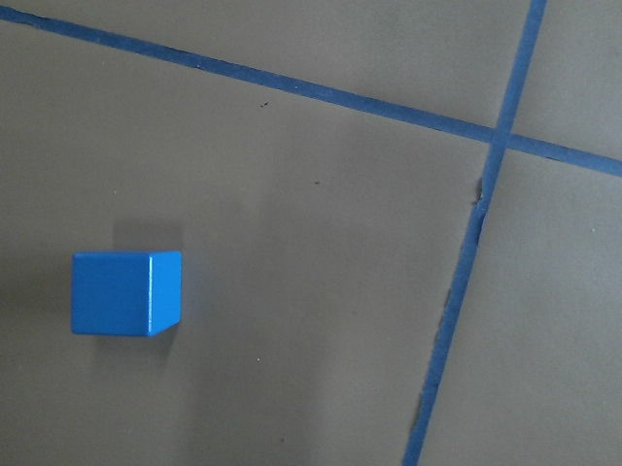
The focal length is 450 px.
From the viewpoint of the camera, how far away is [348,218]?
30.6 centimetres

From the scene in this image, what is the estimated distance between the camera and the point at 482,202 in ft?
0.980

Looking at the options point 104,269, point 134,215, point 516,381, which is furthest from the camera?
point 134,215

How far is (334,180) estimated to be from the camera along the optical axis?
1.006 ft

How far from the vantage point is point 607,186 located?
29.3 cm

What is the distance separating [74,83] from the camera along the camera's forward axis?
32.2 centimetres

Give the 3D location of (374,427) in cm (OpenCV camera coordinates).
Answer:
(4.2, 13.3, 30.4)

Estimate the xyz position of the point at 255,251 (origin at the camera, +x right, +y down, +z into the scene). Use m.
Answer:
(-0.040, 0.014, 0.311)

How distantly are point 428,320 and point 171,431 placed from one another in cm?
19.4

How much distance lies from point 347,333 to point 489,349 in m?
0.094

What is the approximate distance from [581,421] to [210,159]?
0.304 meters

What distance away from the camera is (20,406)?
0.323m

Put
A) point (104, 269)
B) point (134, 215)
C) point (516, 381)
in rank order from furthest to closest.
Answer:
point (134, 215) → point (516, 381) → point (104, 269)

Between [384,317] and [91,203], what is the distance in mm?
221

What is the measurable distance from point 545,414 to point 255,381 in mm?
195

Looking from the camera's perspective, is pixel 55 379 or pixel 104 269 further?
pixel 55 379

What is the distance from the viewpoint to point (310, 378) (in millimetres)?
307

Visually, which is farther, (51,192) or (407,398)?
(51,192)

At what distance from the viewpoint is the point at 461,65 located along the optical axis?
301 mm

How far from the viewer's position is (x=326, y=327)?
306 mm

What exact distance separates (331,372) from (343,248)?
8.5cm

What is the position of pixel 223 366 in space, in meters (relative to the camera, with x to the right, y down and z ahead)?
(-0.062, 0.094, 0.312)

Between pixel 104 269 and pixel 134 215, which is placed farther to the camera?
pixel 134 215
